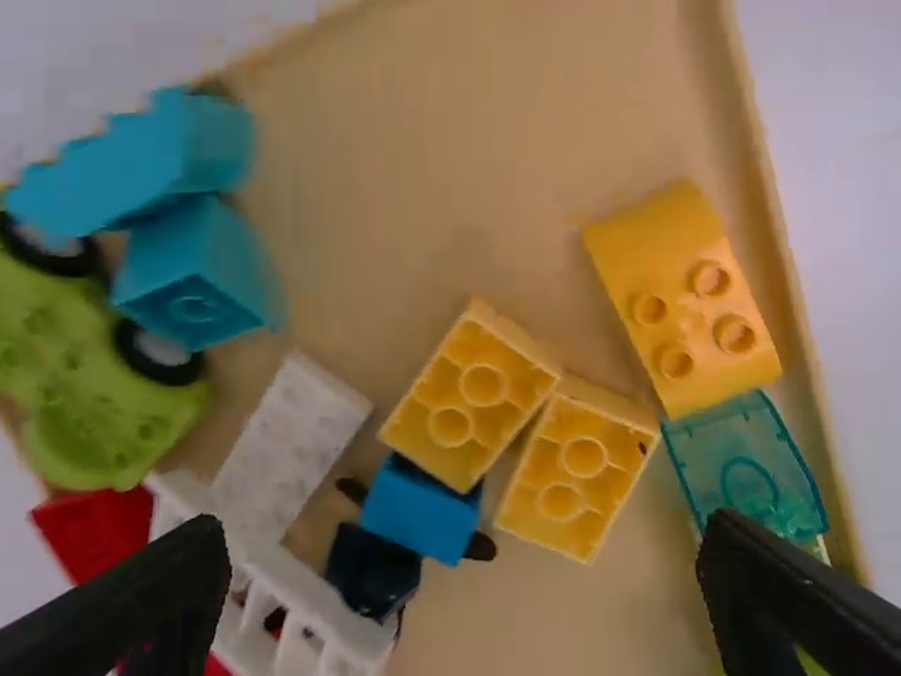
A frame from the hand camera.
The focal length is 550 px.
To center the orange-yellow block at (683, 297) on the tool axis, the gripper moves 2.2 inches to the right and 0.8 inches up.
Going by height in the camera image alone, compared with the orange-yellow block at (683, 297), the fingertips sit lower.
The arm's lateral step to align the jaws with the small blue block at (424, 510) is 0.5 inches to the left.
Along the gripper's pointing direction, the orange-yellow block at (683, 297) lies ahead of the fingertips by 2.5 inches.
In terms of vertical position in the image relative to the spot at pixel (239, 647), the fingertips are further up.
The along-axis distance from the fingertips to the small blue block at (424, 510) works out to 2.1 inches.
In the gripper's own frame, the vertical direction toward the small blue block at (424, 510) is down.
